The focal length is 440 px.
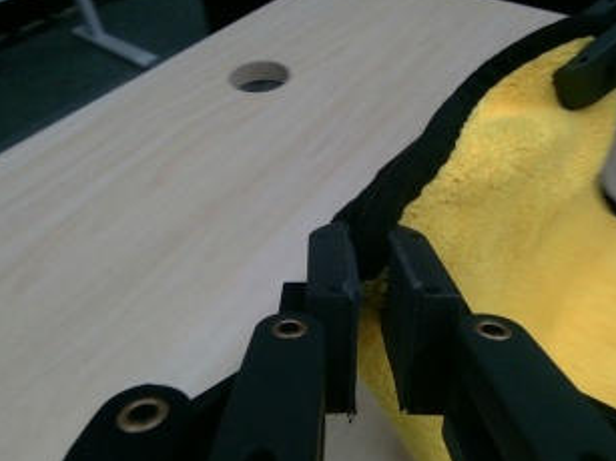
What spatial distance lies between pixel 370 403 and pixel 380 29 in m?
0.344

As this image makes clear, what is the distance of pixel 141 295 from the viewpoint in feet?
0.741

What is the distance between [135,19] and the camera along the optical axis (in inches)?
81.30

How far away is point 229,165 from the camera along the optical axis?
288 millimetres

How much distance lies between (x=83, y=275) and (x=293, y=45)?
26.8 centimetres

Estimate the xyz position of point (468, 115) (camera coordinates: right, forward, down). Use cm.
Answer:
(5.9, 15.7, -4.2)

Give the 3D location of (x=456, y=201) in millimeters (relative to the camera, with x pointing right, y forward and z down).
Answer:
(53, 152, -10)

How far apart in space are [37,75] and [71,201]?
73.57 inches

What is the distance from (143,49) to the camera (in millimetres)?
1871

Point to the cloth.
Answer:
(502, 221)

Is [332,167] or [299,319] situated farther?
[332,167]

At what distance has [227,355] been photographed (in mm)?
202

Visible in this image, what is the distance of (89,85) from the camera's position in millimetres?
1708

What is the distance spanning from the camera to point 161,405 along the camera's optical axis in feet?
0.183

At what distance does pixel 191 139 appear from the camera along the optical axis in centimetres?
30.9

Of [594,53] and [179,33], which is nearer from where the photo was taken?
[594,53]

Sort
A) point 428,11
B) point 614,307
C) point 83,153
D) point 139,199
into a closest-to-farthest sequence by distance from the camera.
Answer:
1. point 614,307
2. point 139,199
3. point 83,153
4. point 428,11

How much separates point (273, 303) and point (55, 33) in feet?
7.541
